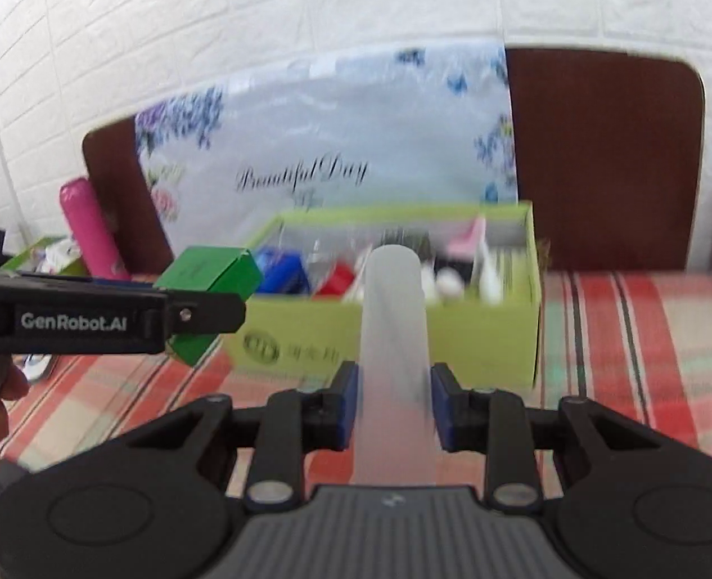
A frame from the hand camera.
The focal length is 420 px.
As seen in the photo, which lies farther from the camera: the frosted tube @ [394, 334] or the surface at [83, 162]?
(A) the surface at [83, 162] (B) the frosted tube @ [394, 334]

(A)

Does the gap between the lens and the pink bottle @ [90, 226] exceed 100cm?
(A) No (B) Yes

(A)

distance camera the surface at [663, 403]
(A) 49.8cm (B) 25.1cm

(B)

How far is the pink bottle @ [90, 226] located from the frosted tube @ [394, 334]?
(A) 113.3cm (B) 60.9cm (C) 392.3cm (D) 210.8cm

(B)

